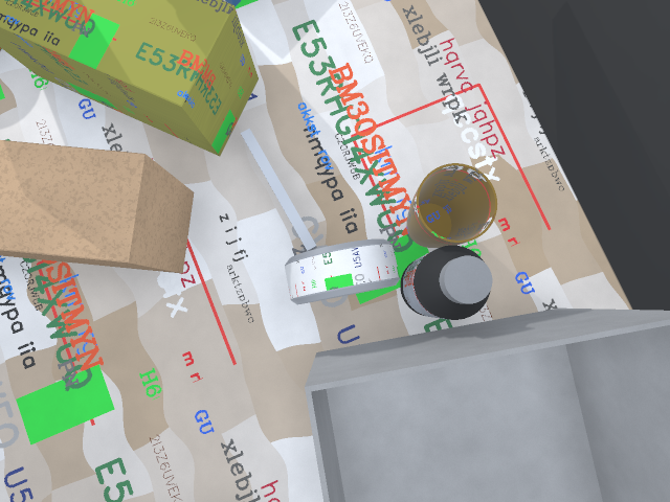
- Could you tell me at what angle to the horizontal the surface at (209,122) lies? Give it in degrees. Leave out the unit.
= 90
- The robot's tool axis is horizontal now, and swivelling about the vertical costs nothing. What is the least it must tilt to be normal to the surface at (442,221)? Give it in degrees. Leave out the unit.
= 90
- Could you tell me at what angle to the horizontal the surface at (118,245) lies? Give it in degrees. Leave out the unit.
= 0
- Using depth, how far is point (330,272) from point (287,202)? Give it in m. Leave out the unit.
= 0.10
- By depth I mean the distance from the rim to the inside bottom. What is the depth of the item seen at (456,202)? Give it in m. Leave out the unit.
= 0.09
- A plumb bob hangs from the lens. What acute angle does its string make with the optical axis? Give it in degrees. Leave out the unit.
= 7
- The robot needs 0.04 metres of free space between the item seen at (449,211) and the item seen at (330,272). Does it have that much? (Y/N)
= N
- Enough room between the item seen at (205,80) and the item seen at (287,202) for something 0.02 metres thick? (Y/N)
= N
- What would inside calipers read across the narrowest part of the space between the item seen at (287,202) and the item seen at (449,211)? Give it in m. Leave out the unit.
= 0.08
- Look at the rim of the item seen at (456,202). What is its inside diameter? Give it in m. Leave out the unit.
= 0.05
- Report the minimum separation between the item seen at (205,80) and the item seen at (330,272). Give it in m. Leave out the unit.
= 0.12
